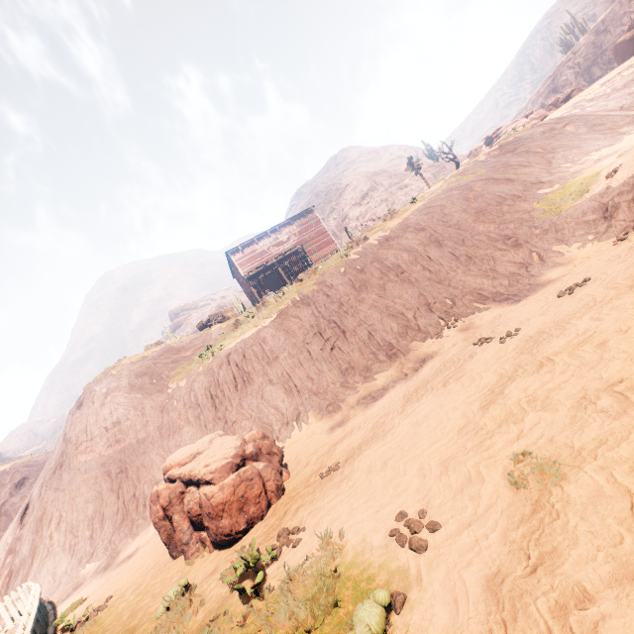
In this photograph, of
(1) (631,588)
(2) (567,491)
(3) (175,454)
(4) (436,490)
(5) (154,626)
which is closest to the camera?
(1) (631,588)

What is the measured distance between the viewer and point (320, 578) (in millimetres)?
3797

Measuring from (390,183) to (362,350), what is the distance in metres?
50.0

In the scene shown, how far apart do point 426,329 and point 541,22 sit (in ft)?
347

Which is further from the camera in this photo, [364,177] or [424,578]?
[364,177]

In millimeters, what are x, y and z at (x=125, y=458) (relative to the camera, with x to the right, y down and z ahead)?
(-8574, 6314, 14180)

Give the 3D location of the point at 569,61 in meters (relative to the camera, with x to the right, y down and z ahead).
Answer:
(41.60, -42.10, 52.31)

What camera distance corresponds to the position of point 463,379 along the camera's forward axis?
707cm

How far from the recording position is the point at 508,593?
8.19ft

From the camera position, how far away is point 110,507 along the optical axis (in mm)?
13211

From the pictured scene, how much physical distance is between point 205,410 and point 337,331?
21.9 feet

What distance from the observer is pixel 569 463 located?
329 cm

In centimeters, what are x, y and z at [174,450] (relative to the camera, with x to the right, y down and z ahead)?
(-605, 567, 1349)

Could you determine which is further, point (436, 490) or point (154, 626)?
point (154, 626)

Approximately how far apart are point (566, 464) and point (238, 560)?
17.4 ft

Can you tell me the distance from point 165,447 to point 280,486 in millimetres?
8907

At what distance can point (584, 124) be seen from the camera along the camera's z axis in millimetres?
17328

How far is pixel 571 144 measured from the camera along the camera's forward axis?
53.2 feet

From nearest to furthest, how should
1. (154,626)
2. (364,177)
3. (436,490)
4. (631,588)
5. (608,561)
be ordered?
(631,588)
(608,561)
(436,490)
(154,626)
(364,177)

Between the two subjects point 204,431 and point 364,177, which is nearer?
point 204,431

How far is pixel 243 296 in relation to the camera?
63.9 m

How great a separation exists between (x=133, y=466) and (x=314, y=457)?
10108mm

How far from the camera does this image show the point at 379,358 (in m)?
12.3
